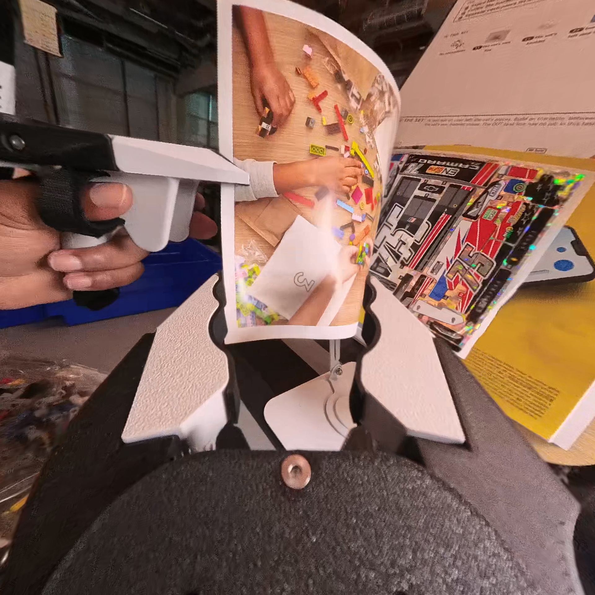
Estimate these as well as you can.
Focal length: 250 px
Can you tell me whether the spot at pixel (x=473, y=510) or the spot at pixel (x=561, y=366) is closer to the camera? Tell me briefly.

The spot at pixel (x=473, y=510), it seems.

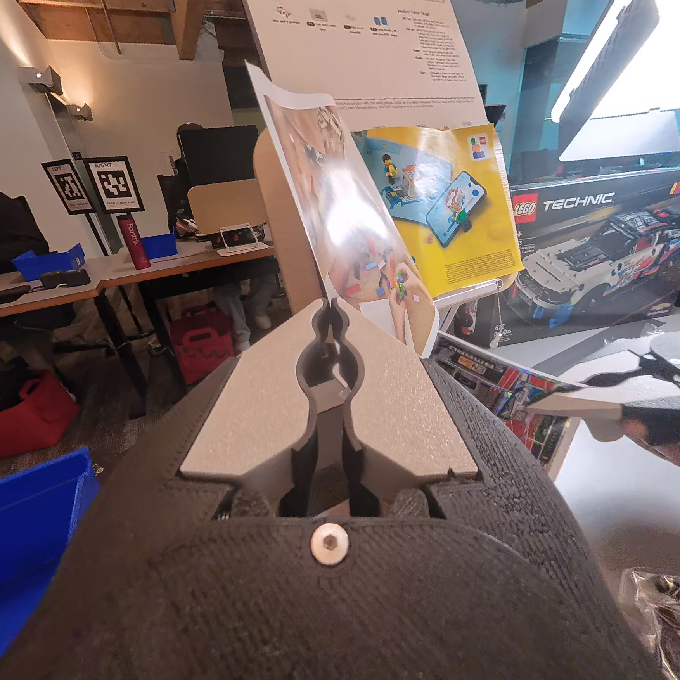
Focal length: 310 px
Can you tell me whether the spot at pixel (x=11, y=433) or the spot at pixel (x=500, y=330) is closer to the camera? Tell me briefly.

The spot at pixel (x=500, y=330), it seems.

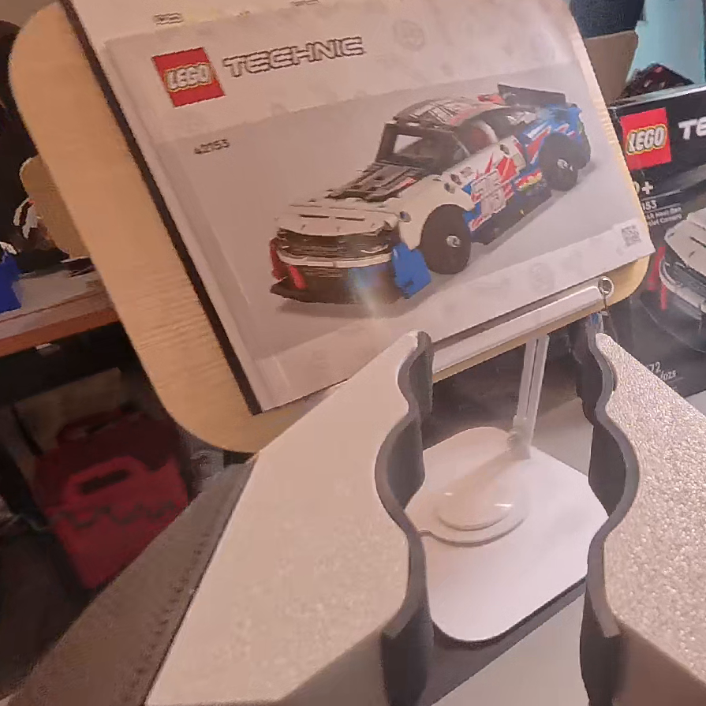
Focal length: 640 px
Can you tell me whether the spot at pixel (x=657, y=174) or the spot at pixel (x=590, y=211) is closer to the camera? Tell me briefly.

The spot at pixel (x=590, y=211), it seems.

